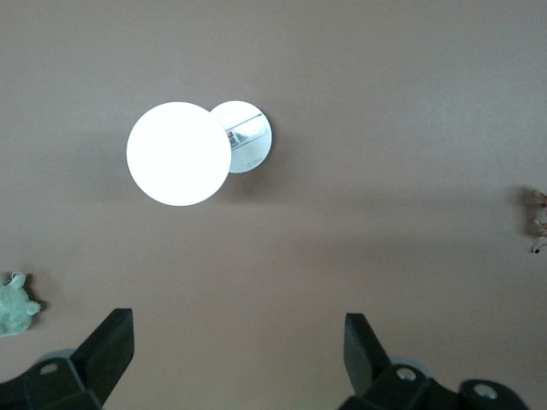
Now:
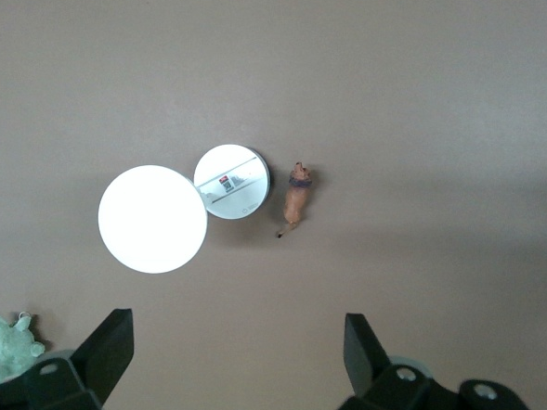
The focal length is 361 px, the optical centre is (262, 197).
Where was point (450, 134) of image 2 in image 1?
[436, 99]
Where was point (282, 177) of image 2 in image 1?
[283, 136]
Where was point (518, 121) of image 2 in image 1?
[493, 89]
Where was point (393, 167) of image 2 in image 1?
[385, 128]
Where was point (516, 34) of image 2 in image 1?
[493, 11]
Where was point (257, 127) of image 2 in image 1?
[261, 87]
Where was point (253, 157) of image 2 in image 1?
[259, 113]
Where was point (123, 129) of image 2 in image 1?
[127, 86]
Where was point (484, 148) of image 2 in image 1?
[464, 112]
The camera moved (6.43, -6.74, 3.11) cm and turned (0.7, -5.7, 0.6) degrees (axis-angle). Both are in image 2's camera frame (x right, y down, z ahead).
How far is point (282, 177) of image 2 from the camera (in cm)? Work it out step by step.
Match in image 1: (283, 136)
Lens distortion: small
With the camera's turn undone = (283, 136) rotated by (-0.7, 5.7, -0.6) degrees = (319, 139)
Parallax in y = 139 - 177 = -38 px
Pixels from centre = 139 - 197 = -58 px
Depth = (focal length × move down - pixels from centre × move ahead) / parallax = (361 × (-6.74) - (-58) × 3.11) / (-38) = (-2433.14 - (-180.38)) / (-38) = -2252.76 / (-38) = 59.3 cm
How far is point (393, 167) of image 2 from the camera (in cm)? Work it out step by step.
Match in image 1: (385, 128)
Lens distortion: small
With the camera's turn undone = (385, 128) rotated by (-0.7, 5.7, -0.6) degrees = (426, 128)
Parallax in y = 128 - 167 = -39 px
Pixels from centre = 128 - 197 = -69 px
Depth = (focal length × move down - pixels from centre × move ahead) / parallax = (361 × (-6.74) - (-69) × 3.11) / (-39) = (-2433.14 - (-214.59)) / (-39) = -2218.55 / (-39) = 56.9 cm
